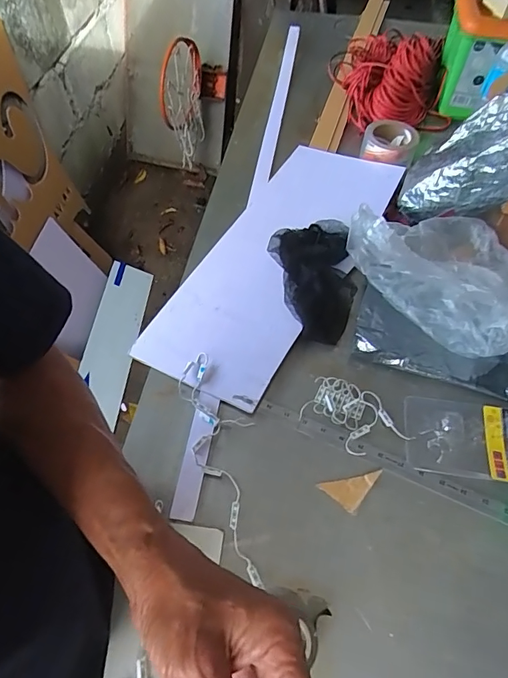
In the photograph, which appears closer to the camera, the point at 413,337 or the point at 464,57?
the point at 413,337

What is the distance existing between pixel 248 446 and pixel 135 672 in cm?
25.2

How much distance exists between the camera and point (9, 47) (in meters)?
1.22

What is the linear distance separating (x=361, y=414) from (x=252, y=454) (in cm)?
15.0

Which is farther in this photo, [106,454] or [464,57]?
[464,57]

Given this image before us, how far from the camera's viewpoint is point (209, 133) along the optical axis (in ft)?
6.57

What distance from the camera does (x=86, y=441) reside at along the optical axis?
31.1 cm

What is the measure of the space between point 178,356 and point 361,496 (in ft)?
0.98

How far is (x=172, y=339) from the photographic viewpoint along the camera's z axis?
0.64m

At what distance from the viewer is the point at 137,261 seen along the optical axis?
5.706 feet

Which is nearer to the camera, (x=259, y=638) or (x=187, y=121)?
(x=259, y=638)

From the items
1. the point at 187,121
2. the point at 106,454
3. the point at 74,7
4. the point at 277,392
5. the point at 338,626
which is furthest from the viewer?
the point at 187,121

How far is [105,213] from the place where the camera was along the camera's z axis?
187.7cm

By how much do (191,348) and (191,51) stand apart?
1422 mm

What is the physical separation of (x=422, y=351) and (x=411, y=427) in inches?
4.43

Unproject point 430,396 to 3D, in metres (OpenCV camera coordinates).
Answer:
(0.236, 0.077, 0.595)

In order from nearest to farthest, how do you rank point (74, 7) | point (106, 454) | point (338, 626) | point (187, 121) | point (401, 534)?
1. point (106, 454)
2. point (338, 626)
3. point (401, 534)
4. point (74, 7)
5. point (187, 121)

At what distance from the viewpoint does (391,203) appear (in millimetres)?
794

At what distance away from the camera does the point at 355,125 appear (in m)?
0.96

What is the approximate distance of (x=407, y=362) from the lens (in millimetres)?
599

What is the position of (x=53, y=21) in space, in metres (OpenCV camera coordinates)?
(-0.613, -0.966, 1.353)

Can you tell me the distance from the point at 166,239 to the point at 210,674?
1712mm

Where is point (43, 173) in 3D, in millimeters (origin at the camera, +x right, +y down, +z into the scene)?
(-675, -528, 1420)
